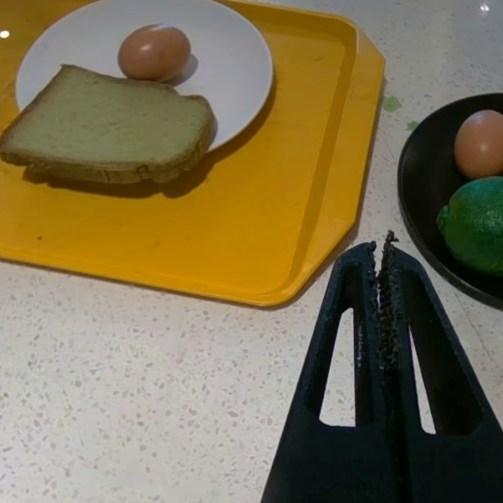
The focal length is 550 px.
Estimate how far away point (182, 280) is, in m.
0.37
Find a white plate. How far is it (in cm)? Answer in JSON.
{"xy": [230, 78], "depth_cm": 45.2}
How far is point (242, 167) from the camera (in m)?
0.43
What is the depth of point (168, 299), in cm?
37.3
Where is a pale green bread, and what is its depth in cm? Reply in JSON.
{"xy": [109, 129], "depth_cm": 40.3}
